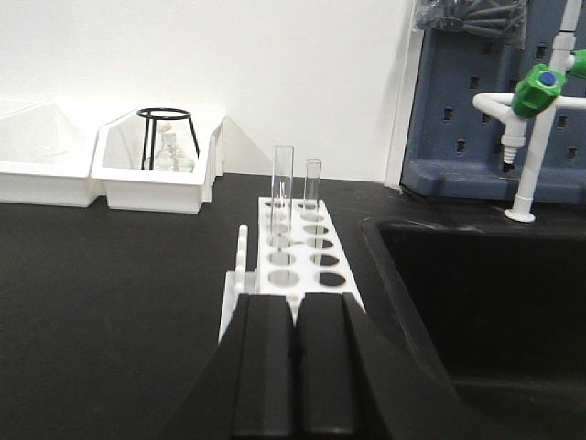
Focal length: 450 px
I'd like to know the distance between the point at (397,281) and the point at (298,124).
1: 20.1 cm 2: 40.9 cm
2: 40.9 cm
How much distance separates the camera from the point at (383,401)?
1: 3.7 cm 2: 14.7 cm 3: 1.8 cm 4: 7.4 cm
4: 7.4 cm
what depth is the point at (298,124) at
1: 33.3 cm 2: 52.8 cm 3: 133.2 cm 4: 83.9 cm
4: 83.9 cm
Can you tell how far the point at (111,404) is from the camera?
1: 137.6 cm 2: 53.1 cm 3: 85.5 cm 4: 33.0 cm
4: 33.0 cm
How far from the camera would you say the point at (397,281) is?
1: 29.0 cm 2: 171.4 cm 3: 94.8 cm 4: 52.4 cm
4: 52.4 cm
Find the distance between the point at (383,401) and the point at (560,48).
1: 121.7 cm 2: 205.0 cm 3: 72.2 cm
3: 72.2 cm
